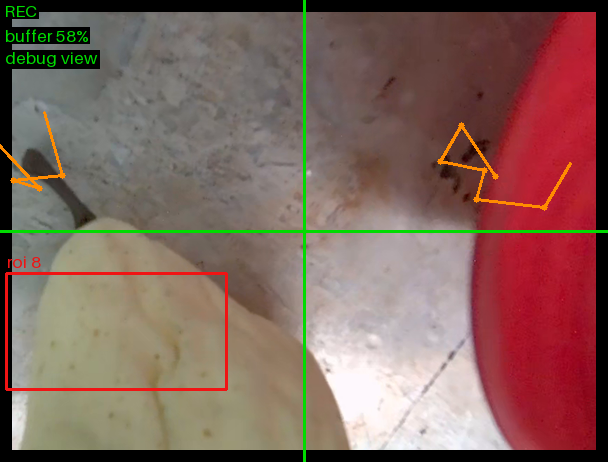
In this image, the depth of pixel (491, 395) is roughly 0.07 m.
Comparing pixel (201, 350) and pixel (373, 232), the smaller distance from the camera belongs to pixel (201, 350).
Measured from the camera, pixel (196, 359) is 0.07 m away.
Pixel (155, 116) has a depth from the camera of 0.10 m.
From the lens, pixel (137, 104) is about 0.09 m away.
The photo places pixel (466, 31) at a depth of 0.11 m.
